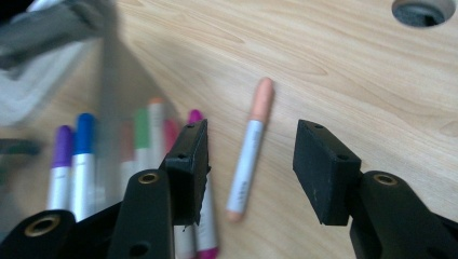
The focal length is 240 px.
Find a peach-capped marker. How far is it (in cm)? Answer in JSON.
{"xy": [259, 112], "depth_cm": 22.5}
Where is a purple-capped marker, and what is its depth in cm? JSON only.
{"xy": [61, 166], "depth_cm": 22.8}
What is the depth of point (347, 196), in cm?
7.3
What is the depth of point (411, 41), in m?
0.214
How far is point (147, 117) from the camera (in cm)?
24.2
